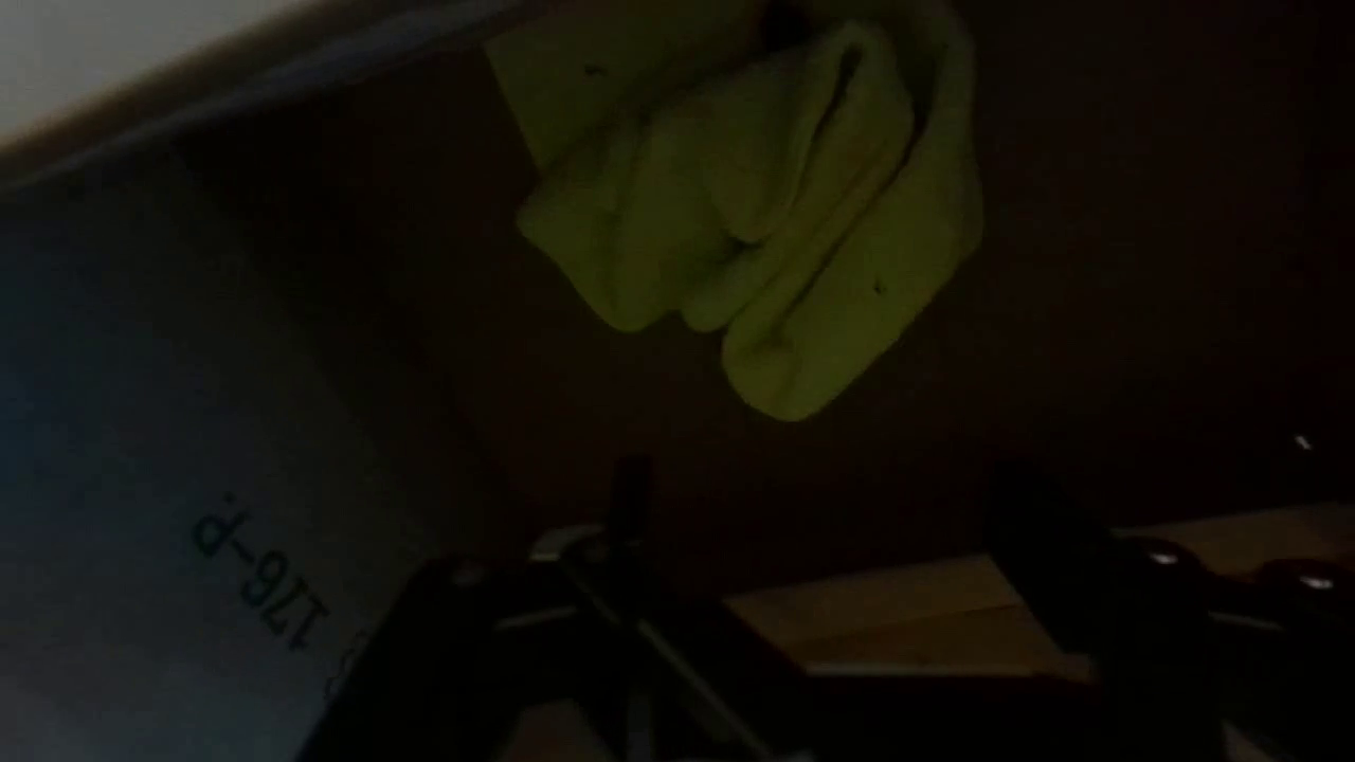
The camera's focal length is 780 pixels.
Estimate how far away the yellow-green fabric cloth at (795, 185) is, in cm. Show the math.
True size ≈ 14.3 cm
Opposite edges: (701, 83), (915, 316)
Apparent size = √((915 - 701)² + (316 - 83)²) = 316 px
Depth = focal length × true size / apparent size = 780 × 14.3 / 316 = 35.3 cm
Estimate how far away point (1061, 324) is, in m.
0.388
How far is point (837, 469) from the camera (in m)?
0.446
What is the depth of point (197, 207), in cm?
31.6
